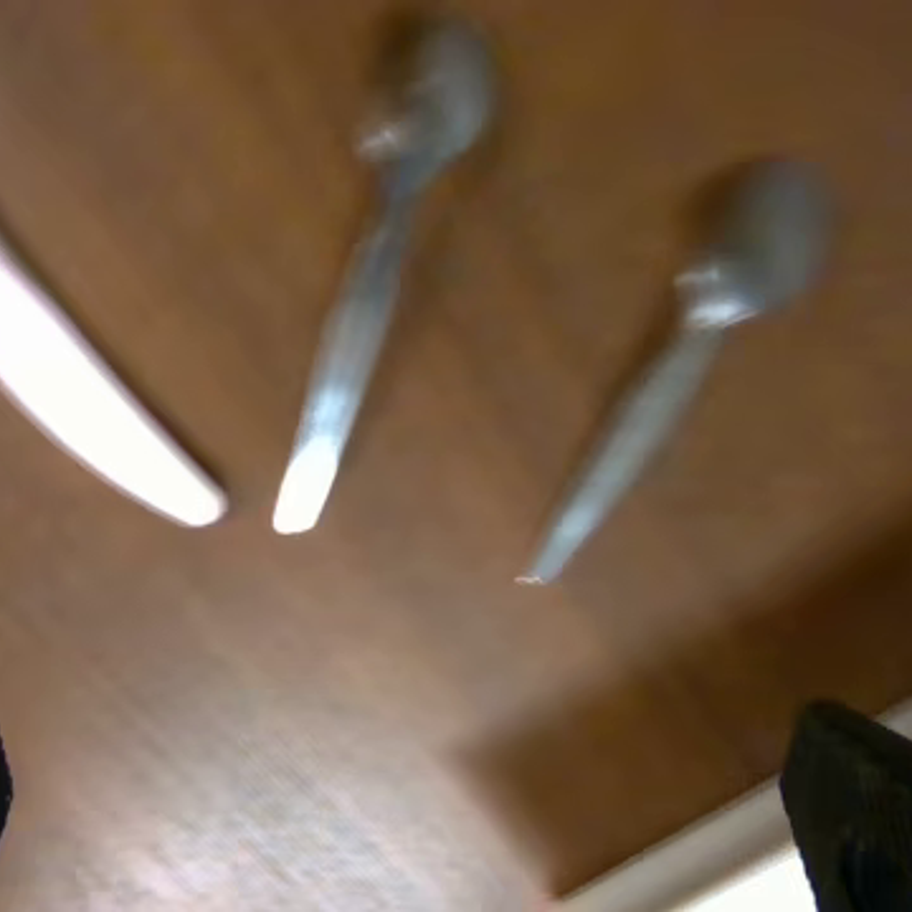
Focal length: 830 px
Question: i need the depth for the shiny metal handle at <358, 325>
(Unit: mm) No need to be exact. Just the number.
Answer: 218

Question: How far left or right should I steer the arm to line up with the metal spoon at <758, 267>, in mm? No need to be exact.
Answer: right: 96

Question: the utensil at <26, 343> less than 400 millimetres from the end effector fingertips
Yes or no?
Answer: yes

